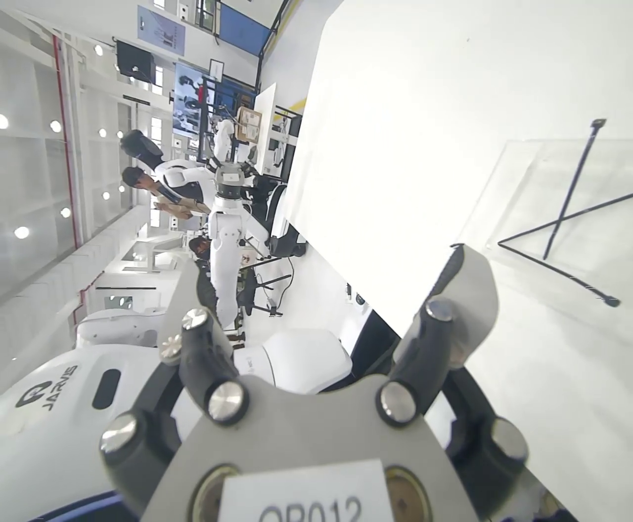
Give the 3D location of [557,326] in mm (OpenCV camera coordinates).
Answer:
(177, 65, 173)

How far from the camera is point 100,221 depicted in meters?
4.249

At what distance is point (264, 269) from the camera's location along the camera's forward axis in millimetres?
3020

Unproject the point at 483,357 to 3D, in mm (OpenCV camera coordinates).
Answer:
(147, 110, 215)

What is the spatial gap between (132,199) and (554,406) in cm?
636.9

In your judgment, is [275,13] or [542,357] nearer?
[542,357]

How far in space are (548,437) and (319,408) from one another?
232 millimetres

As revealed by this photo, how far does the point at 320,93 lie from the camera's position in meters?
0.623

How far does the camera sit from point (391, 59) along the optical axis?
37.6cm

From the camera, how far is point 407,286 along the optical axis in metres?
0.309

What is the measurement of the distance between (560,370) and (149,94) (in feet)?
19.618

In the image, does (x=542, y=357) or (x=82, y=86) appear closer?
(x=542, y=357)

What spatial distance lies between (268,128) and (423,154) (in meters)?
1.634

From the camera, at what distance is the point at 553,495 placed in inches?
6.42

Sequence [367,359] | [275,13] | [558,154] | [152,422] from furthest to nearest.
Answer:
[275,13]
[367,359]
[558,154]
[152,422]

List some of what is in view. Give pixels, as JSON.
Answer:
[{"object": "clear plastic sheet", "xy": [514, 174]}]

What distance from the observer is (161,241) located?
4.479 meters

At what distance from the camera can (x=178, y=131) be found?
12.920 feet
